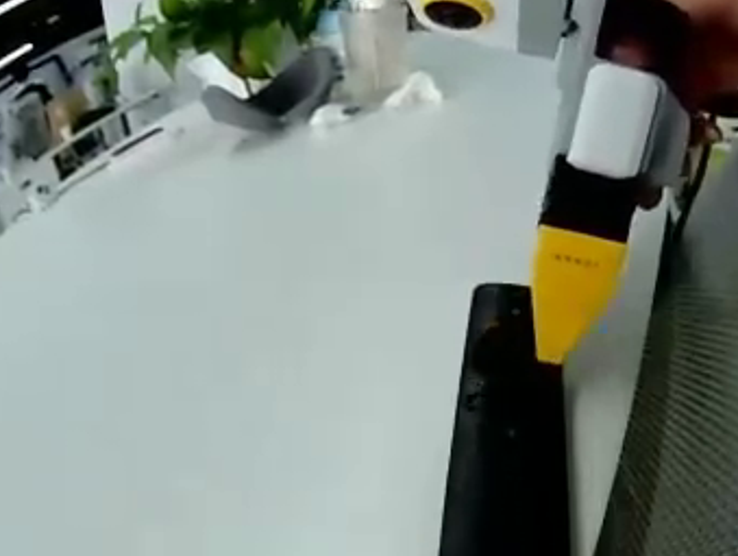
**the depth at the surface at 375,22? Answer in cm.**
49.4cm

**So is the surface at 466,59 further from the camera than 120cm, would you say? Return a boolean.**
false

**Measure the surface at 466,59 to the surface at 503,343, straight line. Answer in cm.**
73.7cm

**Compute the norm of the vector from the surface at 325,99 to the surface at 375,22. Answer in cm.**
11.4cm

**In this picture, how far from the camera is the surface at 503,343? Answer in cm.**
15.7cm

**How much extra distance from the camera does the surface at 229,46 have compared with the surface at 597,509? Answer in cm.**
41.7cm

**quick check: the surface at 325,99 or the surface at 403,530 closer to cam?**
the surface at 403,530

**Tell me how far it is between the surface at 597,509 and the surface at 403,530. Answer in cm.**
6.2cm

